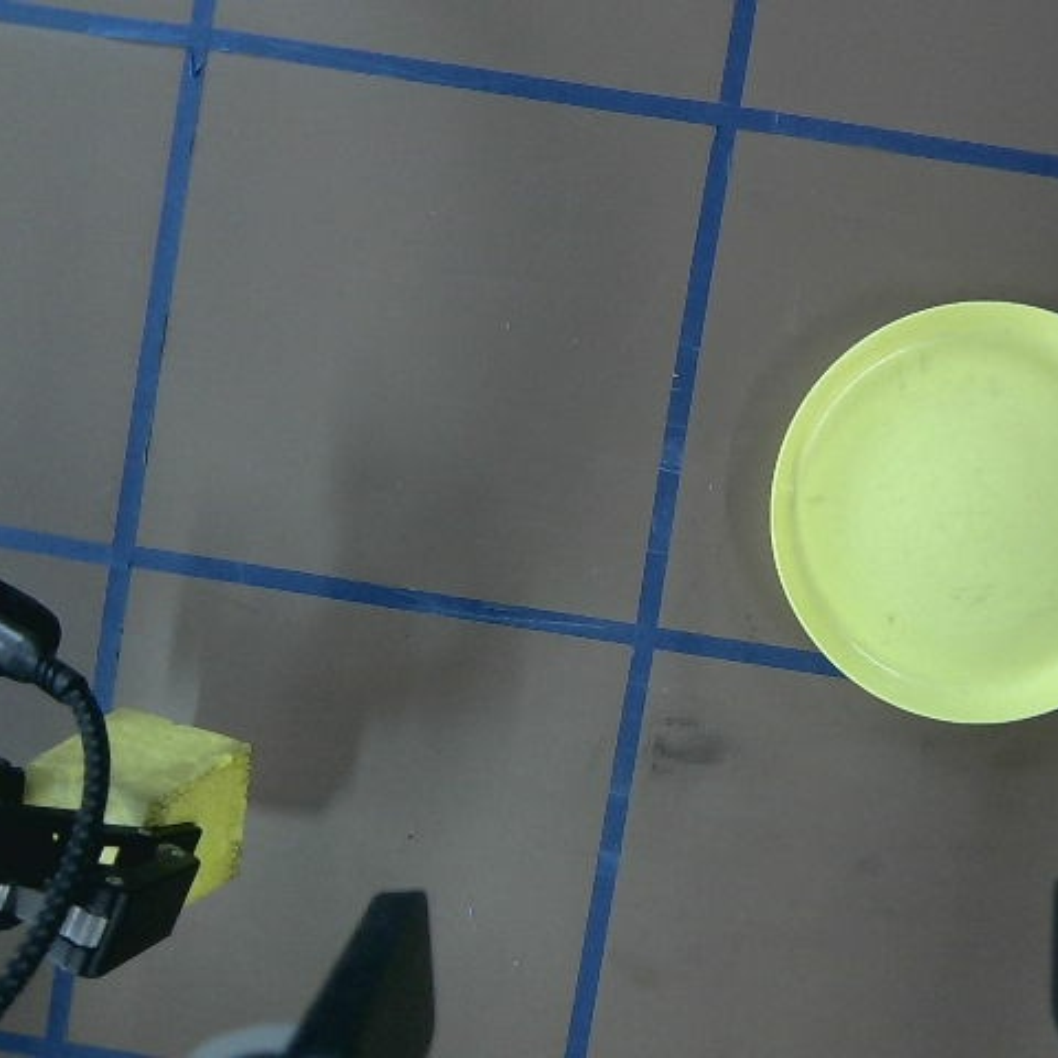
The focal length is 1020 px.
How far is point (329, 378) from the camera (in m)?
0.464
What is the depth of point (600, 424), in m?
0.464
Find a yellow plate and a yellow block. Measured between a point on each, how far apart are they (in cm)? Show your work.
Yellow plate: pixel (984, 516), depth: about 46.1 cm
Yellow block: pixel (179, 772), depth: about 37.9 cm
Difference across the image: about 33.9 cm
Depth difference = 46.1 - 37.9 = 8.2 cm
Total distance = sqrt(difference across the image^2 + depth difference^2) = sqrt(33.9^2 + 8.2^2) = 34.9 cm
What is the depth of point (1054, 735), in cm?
46.7
